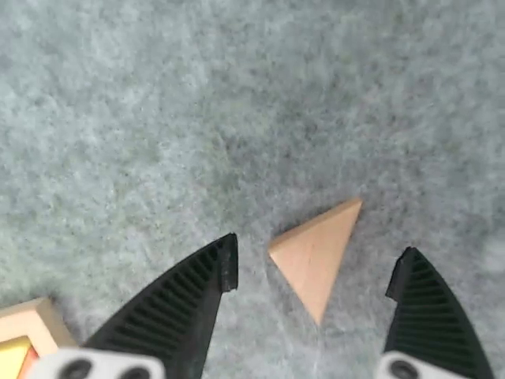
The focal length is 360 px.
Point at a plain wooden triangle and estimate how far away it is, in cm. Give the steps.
Pixel: (316, 256)
Opposite edges: (275, 239), (340, 261)
Size in the image = √((340 - 275)² + (261 - 239)²) = 69 px
Actual size ≈ 2.4 cm
Depth = focal length × actual size / size in the image = 360 × 2.4 / 69 = 12.5 cm
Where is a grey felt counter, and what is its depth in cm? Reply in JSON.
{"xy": [158, 95], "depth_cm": 11.7}
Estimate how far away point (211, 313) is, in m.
0.10
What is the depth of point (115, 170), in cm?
12.6
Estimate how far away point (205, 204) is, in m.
0.13
